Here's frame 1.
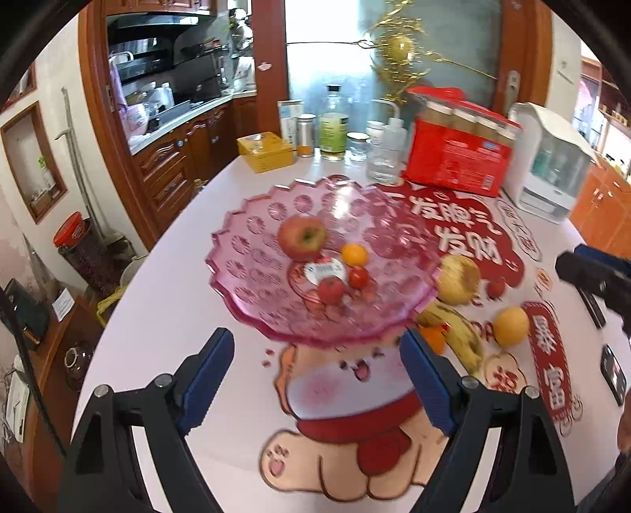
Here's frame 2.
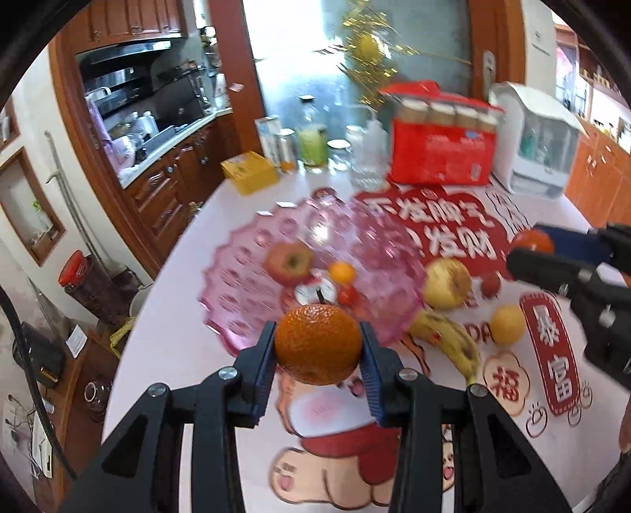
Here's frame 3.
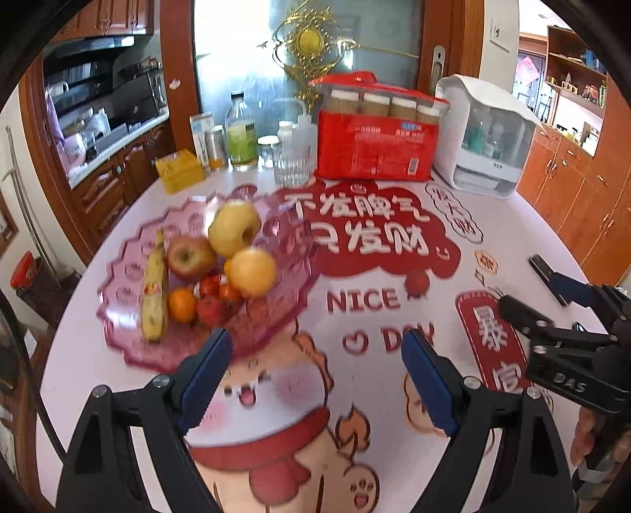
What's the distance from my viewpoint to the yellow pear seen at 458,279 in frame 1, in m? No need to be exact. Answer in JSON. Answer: {"answer_m": 0.25}
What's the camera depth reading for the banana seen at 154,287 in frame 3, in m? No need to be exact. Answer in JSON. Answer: {"answer_m": 0.23}
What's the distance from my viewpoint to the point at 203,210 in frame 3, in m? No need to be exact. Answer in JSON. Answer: {"answer_m": 0.33}
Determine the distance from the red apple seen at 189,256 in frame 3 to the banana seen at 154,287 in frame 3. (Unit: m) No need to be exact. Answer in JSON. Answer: {"answer_m": 0.06}
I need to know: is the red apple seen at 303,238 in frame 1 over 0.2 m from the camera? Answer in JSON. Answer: {"answer": true}
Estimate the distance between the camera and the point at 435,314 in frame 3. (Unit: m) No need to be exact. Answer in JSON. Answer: {"answer_m": 0.28}
